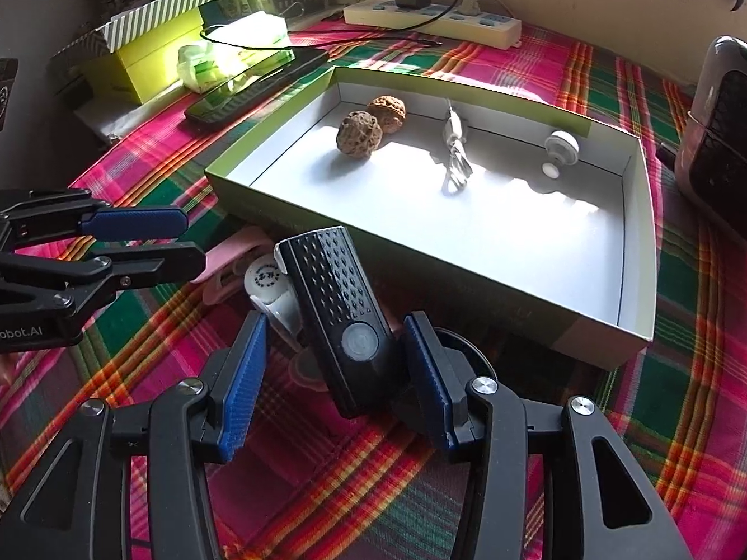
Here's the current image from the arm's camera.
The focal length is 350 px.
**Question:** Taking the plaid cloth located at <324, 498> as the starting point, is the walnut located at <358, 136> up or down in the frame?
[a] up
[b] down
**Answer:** [a] up

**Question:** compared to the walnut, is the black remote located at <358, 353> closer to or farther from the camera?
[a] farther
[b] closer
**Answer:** [b] closer

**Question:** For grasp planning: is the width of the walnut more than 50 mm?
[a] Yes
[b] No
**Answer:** [b] No

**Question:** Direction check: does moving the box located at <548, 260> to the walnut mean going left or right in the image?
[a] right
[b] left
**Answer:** [b] left

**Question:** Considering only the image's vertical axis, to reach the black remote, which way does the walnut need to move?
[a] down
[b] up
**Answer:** [a] down

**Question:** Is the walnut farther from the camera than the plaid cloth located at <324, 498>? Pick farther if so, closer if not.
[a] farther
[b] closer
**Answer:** [a] farther

